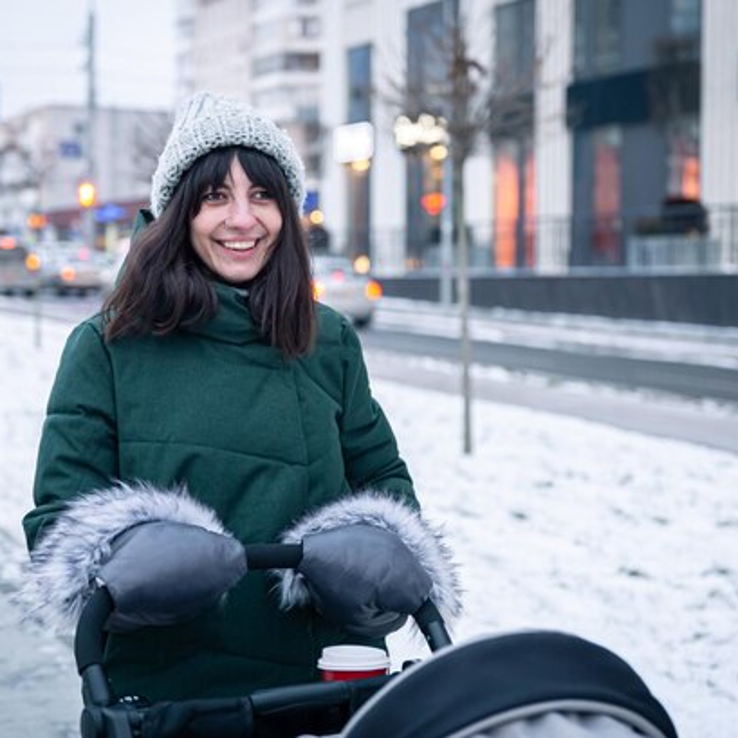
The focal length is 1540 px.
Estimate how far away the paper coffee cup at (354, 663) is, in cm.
246.9
